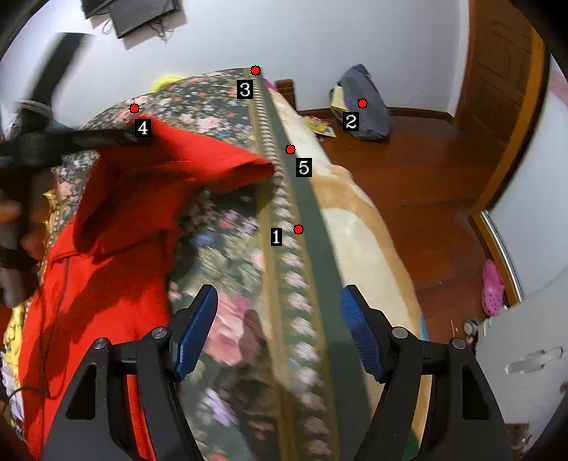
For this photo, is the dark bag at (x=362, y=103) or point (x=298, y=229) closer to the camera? Point (x=298, y=229)
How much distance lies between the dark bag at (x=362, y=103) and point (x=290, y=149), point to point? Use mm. ~1010 millimetres
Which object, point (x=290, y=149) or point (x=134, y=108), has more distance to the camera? Point (x=134, y=108)
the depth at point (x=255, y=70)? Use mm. ~552 millimetres
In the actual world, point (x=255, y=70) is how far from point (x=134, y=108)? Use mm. ~403 millimetres
